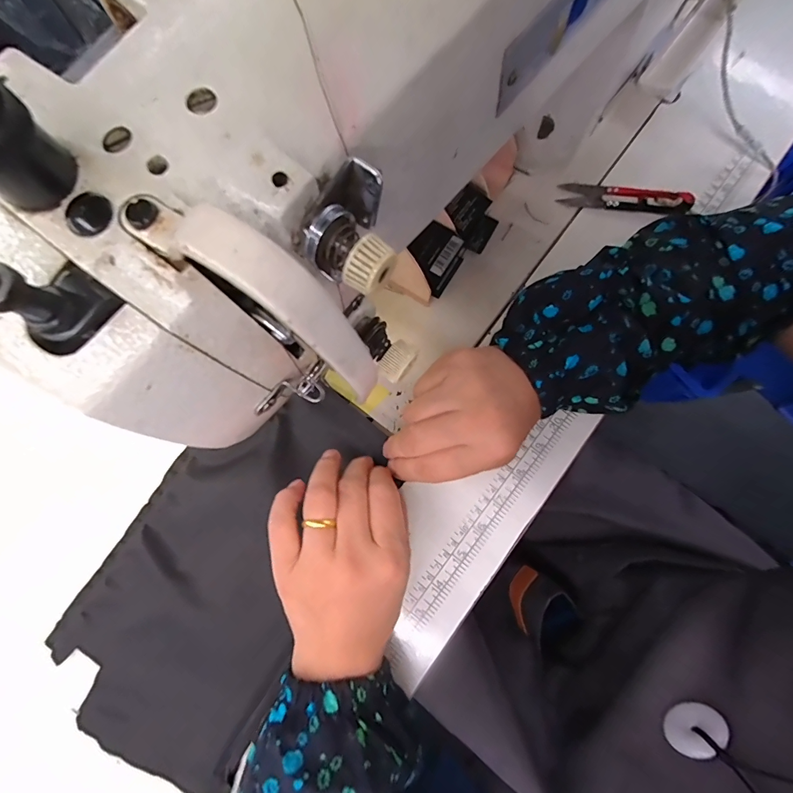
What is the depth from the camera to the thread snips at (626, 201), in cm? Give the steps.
Edges: (561, 190), (695, 199)
Actual span across the line of sight: about 11.5 cm
Span in pixels = sqrt((695 - 561)^2 + (199 - 190)^2) = 134 px
Focal length: about 390 px
Distance = focal length * actual span / span in pixels = 390 * 11.5 / 134 = 33.5 cm
